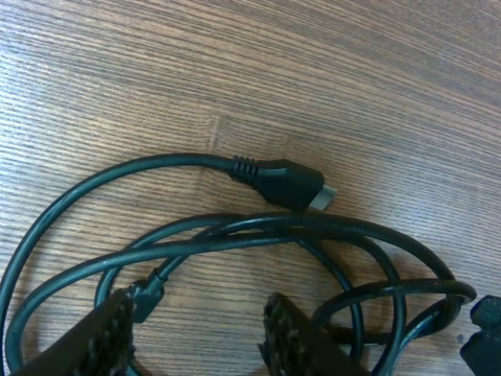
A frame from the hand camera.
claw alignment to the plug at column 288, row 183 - 3.9 centimetres right and 0.7 centimetres up
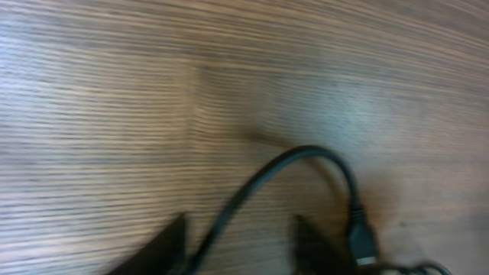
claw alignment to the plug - 8.4 centimetres right and 6.9 centimetres down
